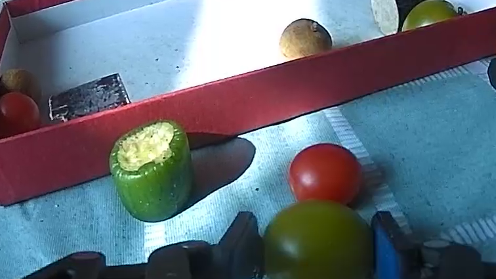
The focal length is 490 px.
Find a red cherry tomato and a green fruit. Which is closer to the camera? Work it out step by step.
Red cherry tomato: at (323, 172), depth ≈ 17.8 cm
Green fruit: at (316, 243), depth ≈ 13.2 cm
Comparison: 13.2 < 17.8
Closer: green fruit
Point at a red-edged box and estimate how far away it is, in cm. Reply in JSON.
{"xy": [189, 27], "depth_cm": 31.9}
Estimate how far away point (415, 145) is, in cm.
21.8
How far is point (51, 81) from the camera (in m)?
0.27
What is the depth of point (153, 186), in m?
0.17
